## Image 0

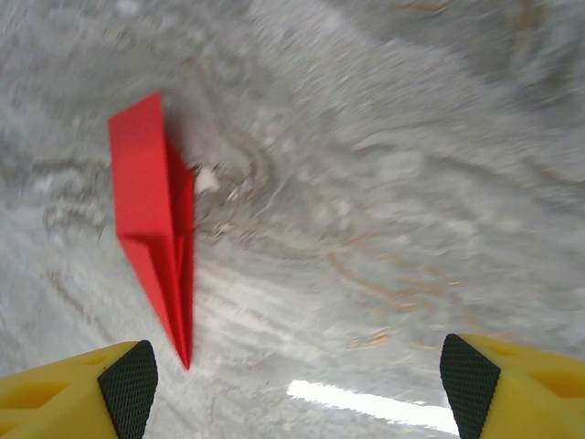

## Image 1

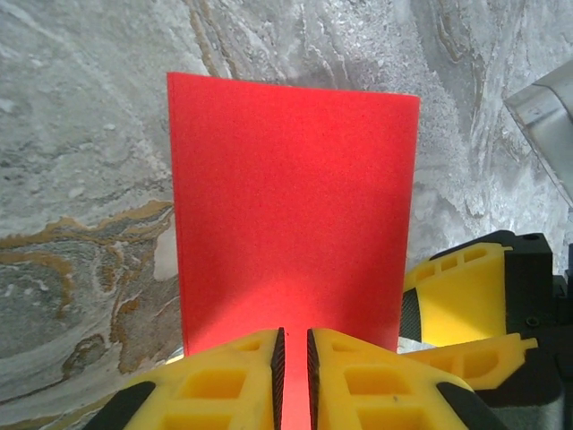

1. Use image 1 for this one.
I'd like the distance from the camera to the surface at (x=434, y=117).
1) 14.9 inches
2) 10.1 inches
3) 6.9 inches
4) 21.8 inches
3
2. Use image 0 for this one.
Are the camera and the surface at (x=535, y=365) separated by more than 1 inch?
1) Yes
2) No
1
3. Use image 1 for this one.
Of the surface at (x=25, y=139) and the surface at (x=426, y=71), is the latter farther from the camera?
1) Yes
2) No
1
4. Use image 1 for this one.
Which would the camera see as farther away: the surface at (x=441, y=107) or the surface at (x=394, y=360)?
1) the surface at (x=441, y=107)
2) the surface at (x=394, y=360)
1
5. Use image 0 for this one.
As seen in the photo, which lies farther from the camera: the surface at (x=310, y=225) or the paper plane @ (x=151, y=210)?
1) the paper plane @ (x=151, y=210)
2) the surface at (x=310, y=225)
1
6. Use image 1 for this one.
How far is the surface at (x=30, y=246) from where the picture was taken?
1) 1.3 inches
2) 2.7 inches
2
